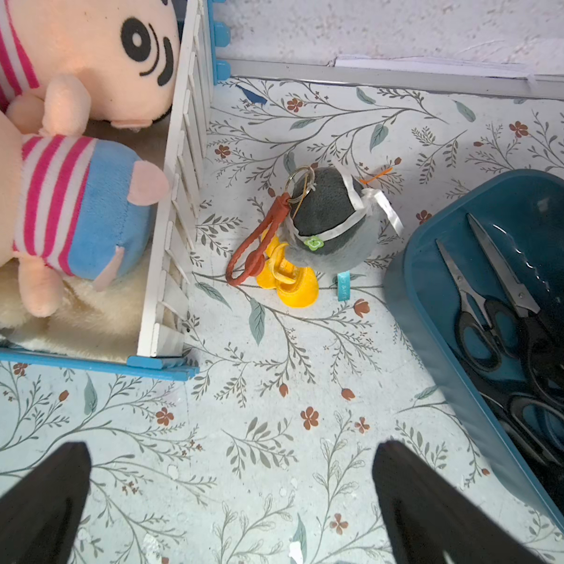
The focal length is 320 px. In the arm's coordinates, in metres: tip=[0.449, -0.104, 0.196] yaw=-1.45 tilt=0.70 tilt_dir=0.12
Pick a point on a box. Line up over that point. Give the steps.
Box: pixel (411, 292)
Spot straight below the gripper: (240, 393)
Error right in the picture ≈ 0.126 m
Error up in the picture ≈ 0.071 m
Picture right, in the arm's axes = (cos(yaw), sin(yaw)) = (cos(-1.45), sin(-1.45)) = (0.121, -0.993)
Picture up, in the arm's axes = (-sin(yaw), cos(yaw)) = (0.993, 0.121)
Move = error right × picture right + error up × picture up = 0.126 × (0.121, -0.993) + 0.071 × (0.993, 0.121) = (0.086, -0.117) m
New position = tip + move = (0.449, -0.104) + (0.086, -0.117) = (0.535, -0.221) m
Distance to move = √(0.086² + (-0.117)²) = 0.145 m
Lined up to begin with (within 0.02 m)? 0.145 ≥ 0.02, so no
